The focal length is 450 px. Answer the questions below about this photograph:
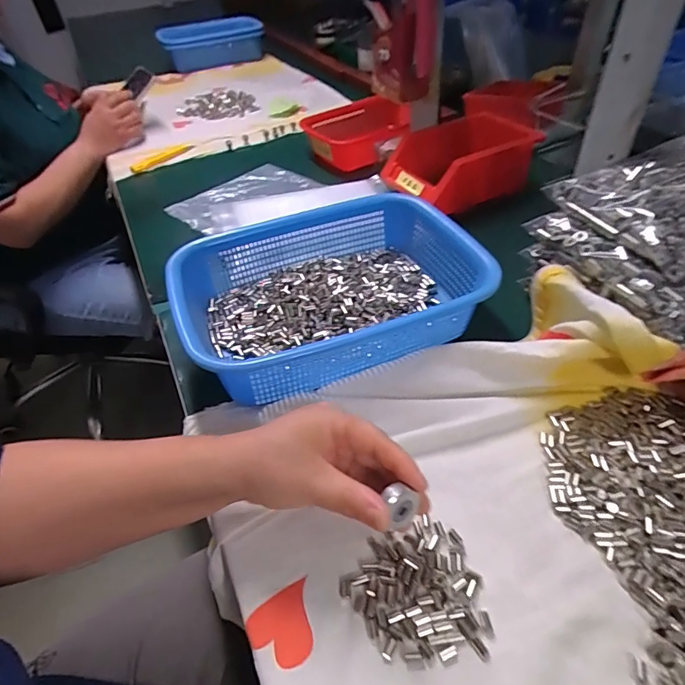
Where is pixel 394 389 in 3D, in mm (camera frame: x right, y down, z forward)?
(45, 40, 384)

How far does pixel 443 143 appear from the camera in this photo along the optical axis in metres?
0.658

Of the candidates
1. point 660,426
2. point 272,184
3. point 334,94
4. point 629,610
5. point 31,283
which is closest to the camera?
point 629,610

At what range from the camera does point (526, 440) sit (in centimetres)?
36.1

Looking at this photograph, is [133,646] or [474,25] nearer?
[133,646]

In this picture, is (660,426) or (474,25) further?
(474,25)

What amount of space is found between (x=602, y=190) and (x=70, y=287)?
2.999 ft

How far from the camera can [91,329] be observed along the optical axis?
3.092 feet

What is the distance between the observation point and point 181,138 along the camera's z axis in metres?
0.968

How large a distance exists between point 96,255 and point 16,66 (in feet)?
1.159

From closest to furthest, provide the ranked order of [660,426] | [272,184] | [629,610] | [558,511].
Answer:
[629,610] → [558,511] → [660,426] → [272,184]

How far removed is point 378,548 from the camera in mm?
309

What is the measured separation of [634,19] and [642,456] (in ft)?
1.097

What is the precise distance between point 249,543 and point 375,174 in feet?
1.855

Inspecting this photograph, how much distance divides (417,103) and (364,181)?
127 millimetres

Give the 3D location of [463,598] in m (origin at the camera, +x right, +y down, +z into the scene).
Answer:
(0.077, 0.162, 0.283)

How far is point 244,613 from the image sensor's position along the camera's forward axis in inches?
11.27

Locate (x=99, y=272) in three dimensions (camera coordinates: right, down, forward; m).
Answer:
(-0.506, -0.145, 0.931)

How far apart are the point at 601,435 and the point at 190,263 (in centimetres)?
41.0

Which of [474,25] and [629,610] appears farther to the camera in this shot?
[474,25]

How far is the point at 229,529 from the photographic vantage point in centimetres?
32.3

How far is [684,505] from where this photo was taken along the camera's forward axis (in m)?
0.303

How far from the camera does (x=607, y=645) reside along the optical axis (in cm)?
26.3
